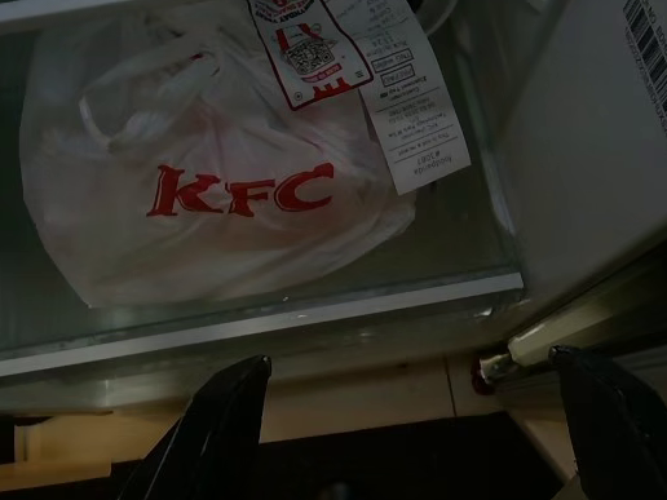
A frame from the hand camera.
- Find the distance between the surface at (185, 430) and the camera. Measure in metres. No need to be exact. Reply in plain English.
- 0.08 meters.
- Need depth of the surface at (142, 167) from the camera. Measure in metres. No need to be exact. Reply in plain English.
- The depth is 0.31 meters.
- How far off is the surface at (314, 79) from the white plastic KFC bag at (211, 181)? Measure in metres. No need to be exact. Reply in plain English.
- 0.09 meters
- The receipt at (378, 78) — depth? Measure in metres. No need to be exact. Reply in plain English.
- I'd estimate 0.32 meters.
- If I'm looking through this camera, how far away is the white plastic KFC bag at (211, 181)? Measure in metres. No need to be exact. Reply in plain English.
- 0.31 meters or so.
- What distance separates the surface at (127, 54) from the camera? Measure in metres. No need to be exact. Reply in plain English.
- It's roughly 0.31 meters from the lens.
